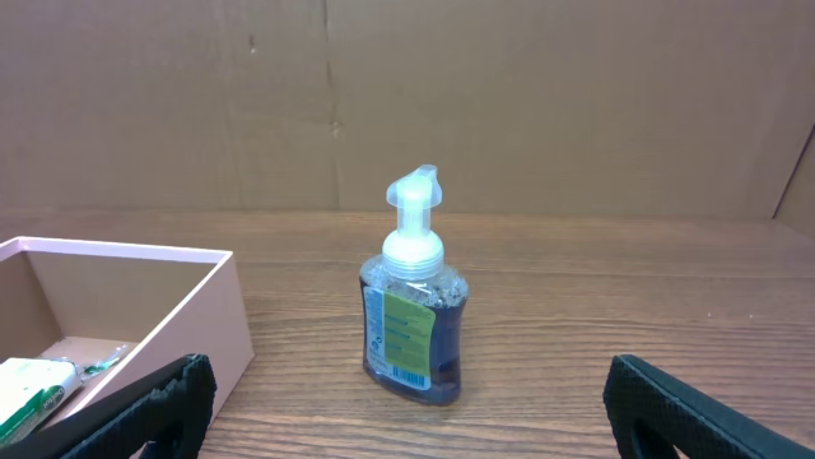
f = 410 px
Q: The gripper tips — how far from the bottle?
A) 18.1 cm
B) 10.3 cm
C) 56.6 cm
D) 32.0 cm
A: A) 18.1 cm
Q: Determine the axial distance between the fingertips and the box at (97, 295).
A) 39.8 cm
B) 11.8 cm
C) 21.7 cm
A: C) 21.7 cm
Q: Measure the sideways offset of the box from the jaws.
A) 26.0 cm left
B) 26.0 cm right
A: A) 26.0 cm left
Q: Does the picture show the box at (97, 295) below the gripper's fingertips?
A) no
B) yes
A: A) no
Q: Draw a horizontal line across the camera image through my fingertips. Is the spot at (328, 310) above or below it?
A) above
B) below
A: A) above
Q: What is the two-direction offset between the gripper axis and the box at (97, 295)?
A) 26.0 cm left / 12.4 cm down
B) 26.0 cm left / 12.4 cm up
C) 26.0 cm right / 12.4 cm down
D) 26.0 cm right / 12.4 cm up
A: A) 26.0 cm left / 12.4 cm down
